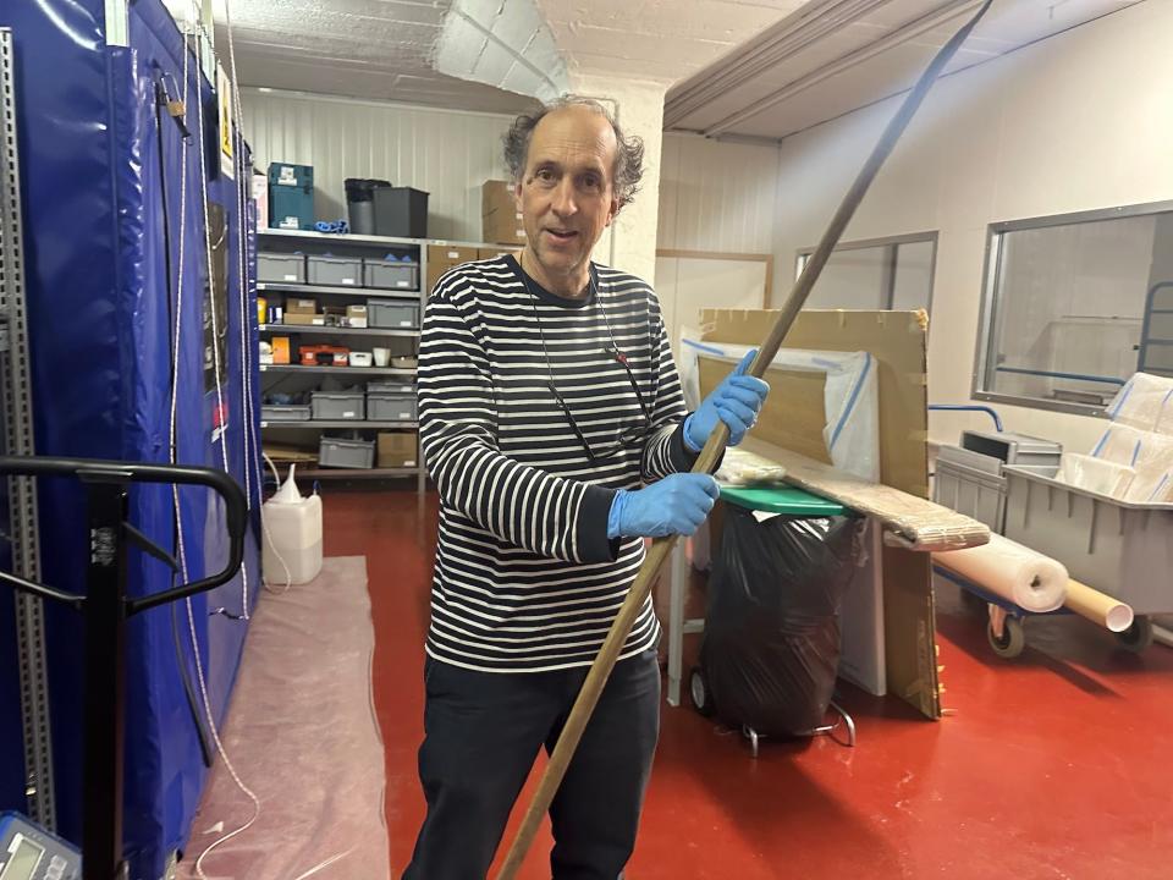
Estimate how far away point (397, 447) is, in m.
5.617
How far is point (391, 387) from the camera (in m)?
5.555
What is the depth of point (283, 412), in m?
5.418
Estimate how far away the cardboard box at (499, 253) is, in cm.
553.1
